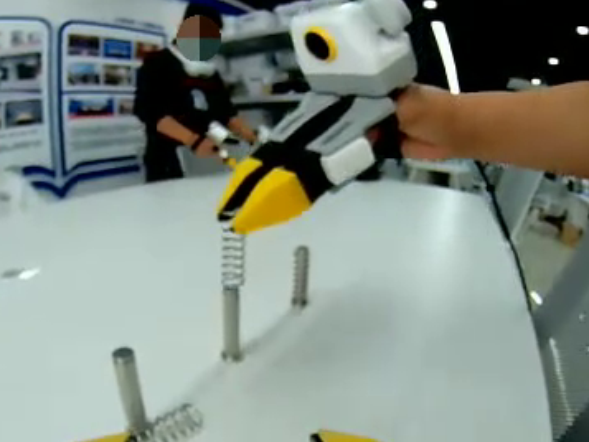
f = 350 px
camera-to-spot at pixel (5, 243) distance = 494 millimetres
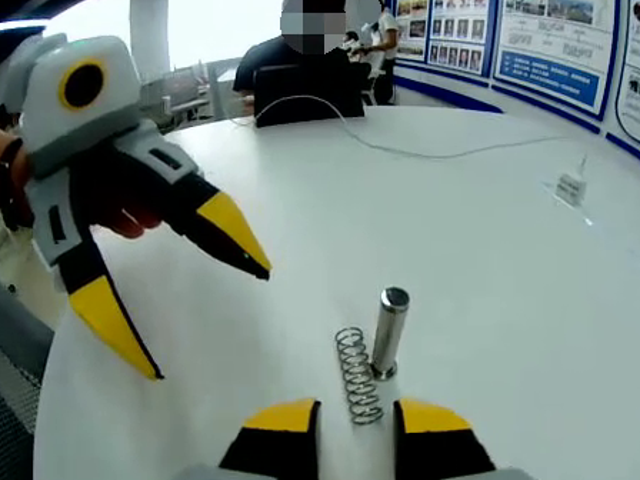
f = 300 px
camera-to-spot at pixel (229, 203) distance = 144 millimetres
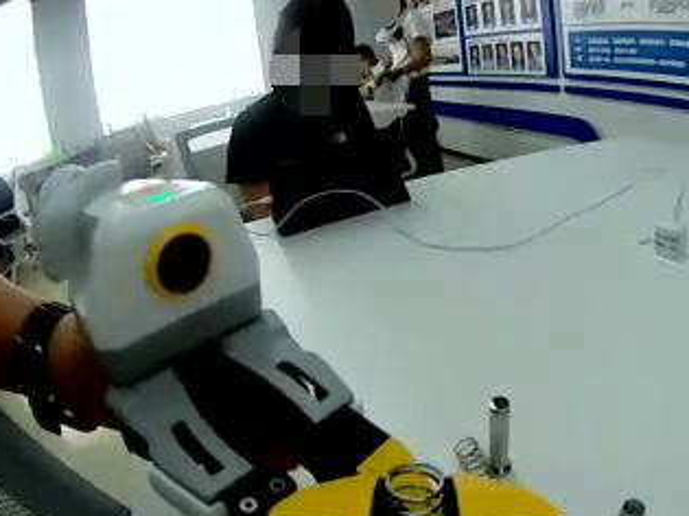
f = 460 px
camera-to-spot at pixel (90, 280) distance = 143 millimetres
